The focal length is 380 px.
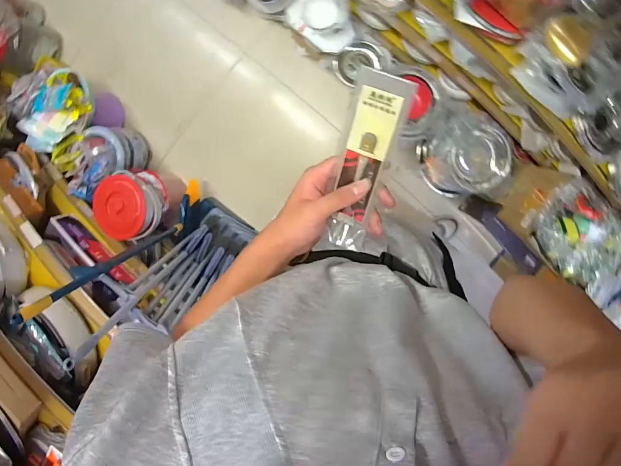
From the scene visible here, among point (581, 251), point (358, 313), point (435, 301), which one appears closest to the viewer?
point (358, 313)

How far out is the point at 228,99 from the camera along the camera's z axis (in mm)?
1471

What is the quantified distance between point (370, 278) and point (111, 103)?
1.424 m

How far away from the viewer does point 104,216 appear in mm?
1130

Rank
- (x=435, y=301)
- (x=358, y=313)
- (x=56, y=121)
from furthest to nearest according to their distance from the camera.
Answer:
(x=56, y=121), (x=435, y=301), (x=358, y=313)

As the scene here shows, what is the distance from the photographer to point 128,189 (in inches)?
45.49

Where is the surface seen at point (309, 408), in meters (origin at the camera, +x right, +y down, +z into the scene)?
(-0.002, 0.120, 0.236)

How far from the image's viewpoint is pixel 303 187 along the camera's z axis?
39.7 cm

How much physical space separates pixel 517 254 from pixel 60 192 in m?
1.673

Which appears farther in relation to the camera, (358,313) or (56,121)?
(56,121)

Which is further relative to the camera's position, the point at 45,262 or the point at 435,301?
the point at 45,262

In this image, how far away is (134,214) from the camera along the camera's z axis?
1.136m

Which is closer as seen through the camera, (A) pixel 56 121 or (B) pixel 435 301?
(B) pixel 435 301

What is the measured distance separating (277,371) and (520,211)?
978mm

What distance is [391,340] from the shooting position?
1.017 ft

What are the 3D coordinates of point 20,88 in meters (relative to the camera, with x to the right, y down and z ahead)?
(-1.438, -0.644, 1.317)

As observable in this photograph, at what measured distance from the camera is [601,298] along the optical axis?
0.845 metres

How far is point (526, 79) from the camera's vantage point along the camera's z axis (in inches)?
27.14

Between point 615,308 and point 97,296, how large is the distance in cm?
155.7

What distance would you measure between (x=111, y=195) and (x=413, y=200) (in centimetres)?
116.4

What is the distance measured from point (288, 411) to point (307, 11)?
1293mm

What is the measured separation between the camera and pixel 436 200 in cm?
144.5

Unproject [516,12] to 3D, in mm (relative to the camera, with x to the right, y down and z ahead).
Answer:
(410, -428, 566)
